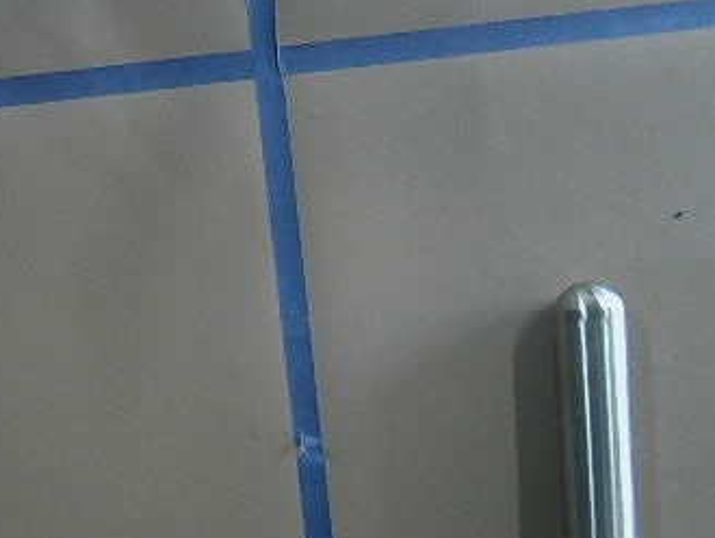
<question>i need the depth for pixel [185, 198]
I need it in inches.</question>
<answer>13.7 inches</answer>
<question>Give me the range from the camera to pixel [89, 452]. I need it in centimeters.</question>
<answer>34.7 centimeters</answer>
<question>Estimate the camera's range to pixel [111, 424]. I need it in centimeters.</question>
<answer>34.7 centimeters</answer>
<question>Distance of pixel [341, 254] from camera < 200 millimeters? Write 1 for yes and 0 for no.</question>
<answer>0</answer>
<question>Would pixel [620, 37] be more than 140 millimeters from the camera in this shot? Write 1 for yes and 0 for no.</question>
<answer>1</answer>
